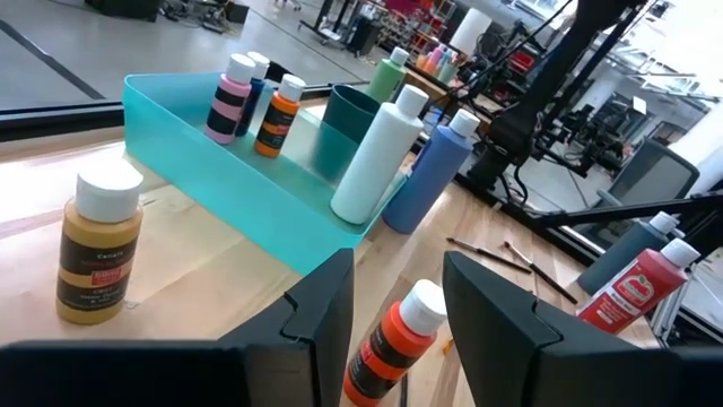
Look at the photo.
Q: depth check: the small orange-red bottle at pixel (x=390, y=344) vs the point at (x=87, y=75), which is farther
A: My answer is the point at (x=87, y=75).
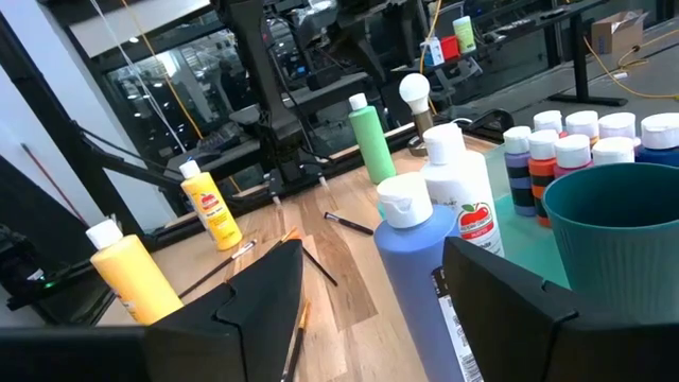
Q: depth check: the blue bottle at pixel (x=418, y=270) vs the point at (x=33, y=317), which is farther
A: My answer is the point at (x=33, y=317).
